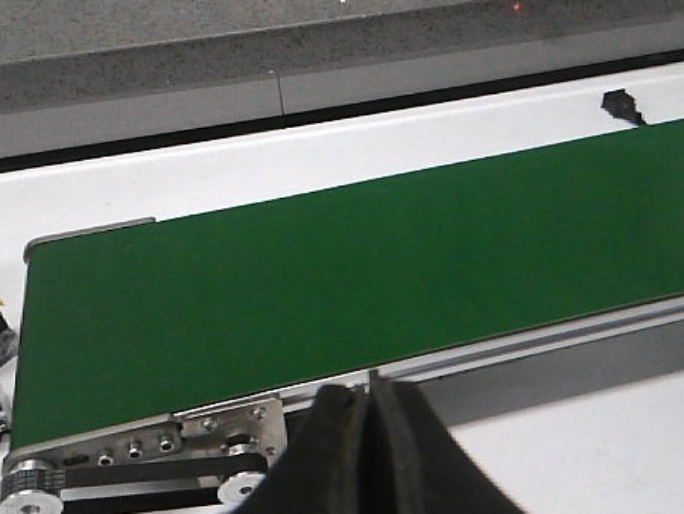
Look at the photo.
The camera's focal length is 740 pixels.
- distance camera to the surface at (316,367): 0.381 m
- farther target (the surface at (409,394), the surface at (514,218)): the surface at (514,218)
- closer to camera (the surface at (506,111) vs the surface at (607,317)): the surface at (607,317)
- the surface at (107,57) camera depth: 0.585 m
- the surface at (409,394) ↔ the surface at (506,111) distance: 0.583 m
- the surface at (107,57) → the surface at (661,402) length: 0.464 m
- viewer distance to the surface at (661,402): 0.430 m
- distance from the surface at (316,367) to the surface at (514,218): 0.160 m
